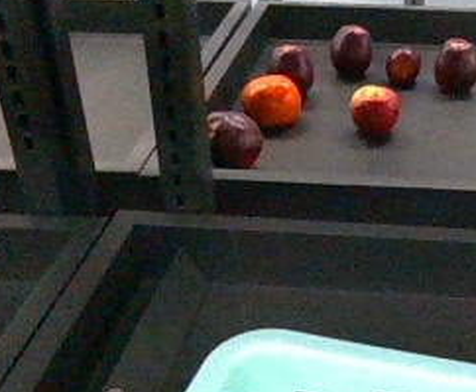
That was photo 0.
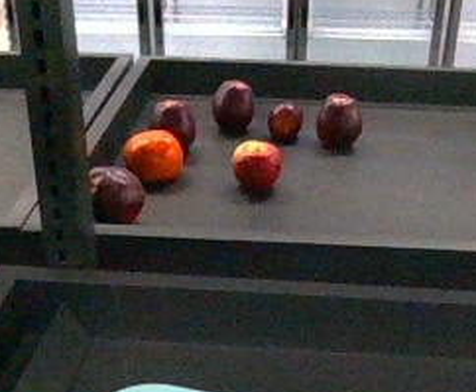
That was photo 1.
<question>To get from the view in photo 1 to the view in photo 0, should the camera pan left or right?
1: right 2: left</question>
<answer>2</answer>
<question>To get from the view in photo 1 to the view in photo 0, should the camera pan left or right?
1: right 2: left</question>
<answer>2</answer>
